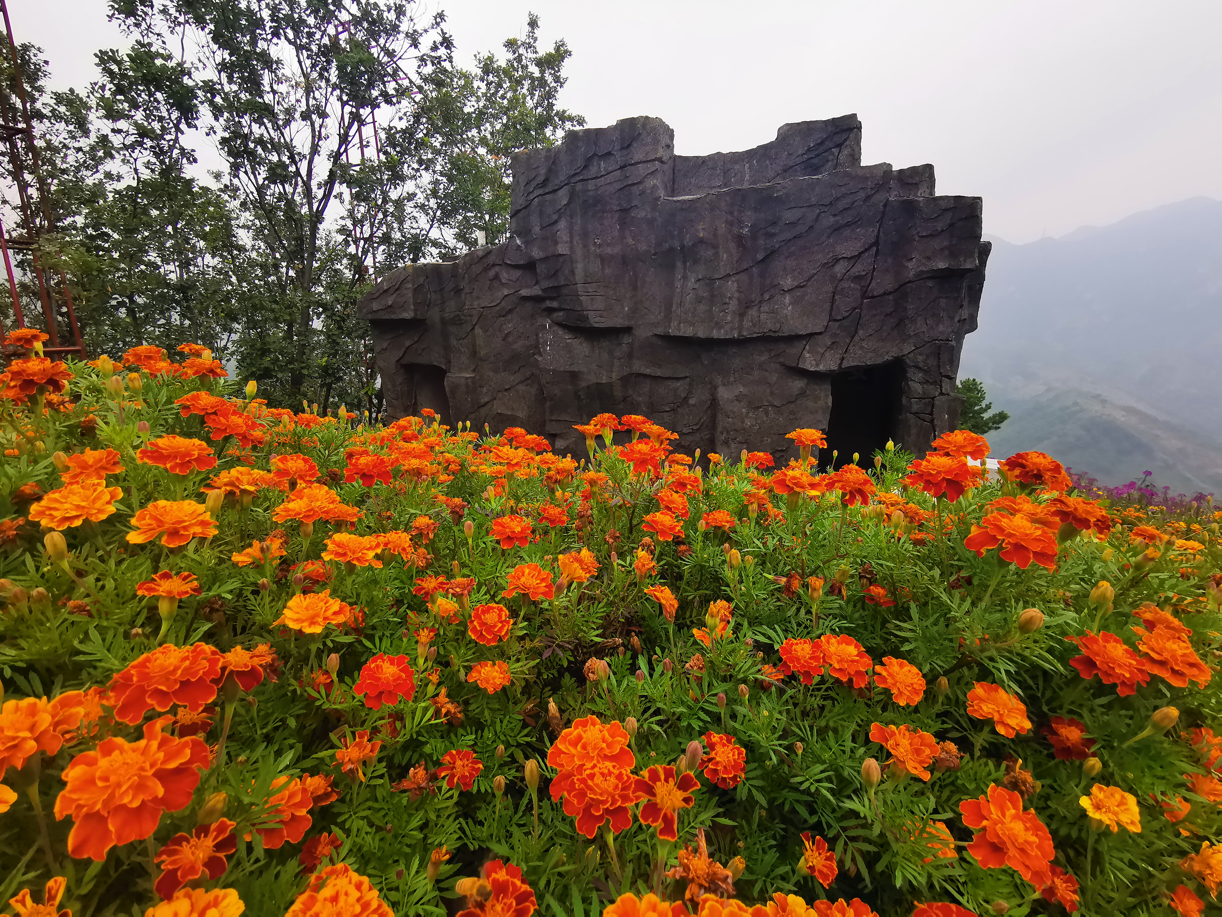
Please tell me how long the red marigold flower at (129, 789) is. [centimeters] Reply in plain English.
Somewhere around 5.3 centimeters.
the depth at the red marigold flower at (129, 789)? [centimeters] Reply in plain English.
Estimated at 18.6 centimeters.
